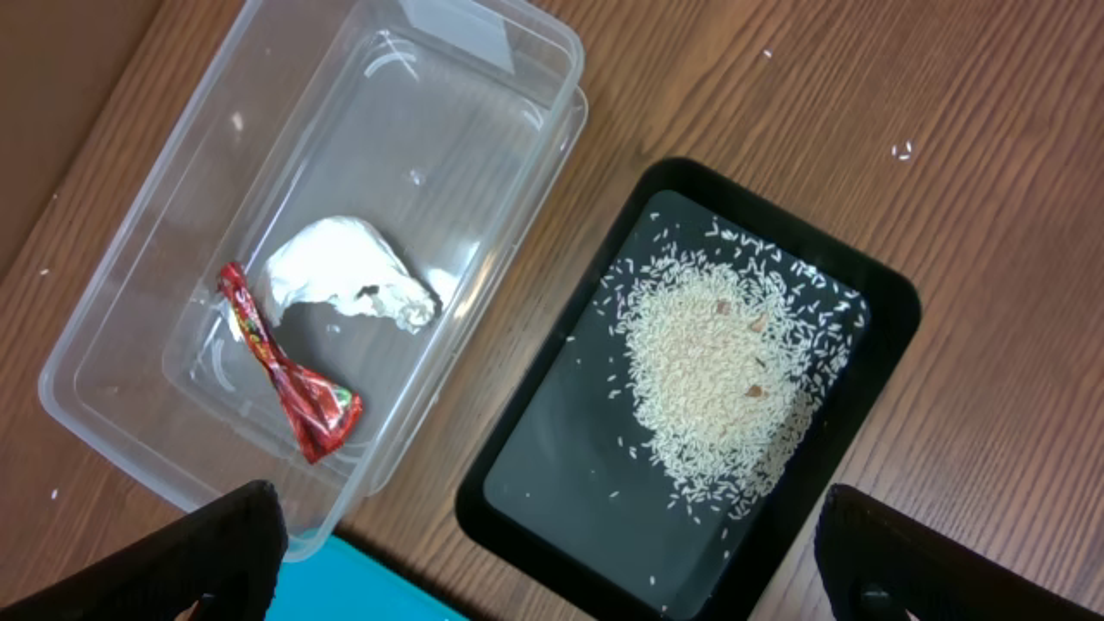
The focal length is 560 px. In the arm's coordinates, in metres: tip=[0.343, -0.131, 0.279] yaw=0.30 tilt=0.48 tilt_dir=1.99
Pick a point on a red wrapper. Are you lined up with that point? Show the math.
Red wrapper: at (323, 406)
Spot straight below the gripper: (575, 380)
Error right in the picture ≈ -0.167 m
Error up in the picture ≈ -0.018 m
Picture right, in the arm's axes = (cos(yaw), sin(yaw)) = (cos(0.30), sin(0.30)) = (0.955, 0.296)
Picture up, in the arm's axes = (-sin(yaw), cos(yaw)) = (-0.296, 0.955)
Move = error right × picture right + error up × picture up = -0.167 × (0.955, 0.296) + (-0.018) × (-0.296, 0.955) = (-0.154, -0.067) m
New position = tip + move = (0.343, -0.131) + (-0.154, -0.067) = (0.189, -0.198) m
Distance to move = √((-0.154)² + (-0.067)²) = 0.168 m
Lined up (within 0.02 m)? 0.168 ≥ 0.02, so no
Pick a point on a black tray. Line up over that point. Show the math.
Black tray: at (642, 561)
Spot straight below the gripper: (575, 380)
Error right in the picture ≈ 0.045 m
Error up in the picture ≈ -0.121 m
Picture right, in the arm's axes = (cos(yaw), sin(yaw)) = (cos(0.30), sin(0.30)) = (0.955, 0.296)
Picture up, in the arm's axes = (-sin(yaw), cos(yaw)) = (-0.296, 0.955)
Move = error right × picture right + error up × picture up = 0.045 × (0.955, 0.296) + (-0.121) × (-0.296, 0.955) = (0.079, -0.102) m
New position = tip + move = (0.343, -0.131) + (0.079, -0.102) = (0.422, -0.233) m
Distance to move = √(0.079² + (-0.102)²) = 0.129 m
Lined up already (within 0.02 m)? 0.129 ≥ 0.02, so no
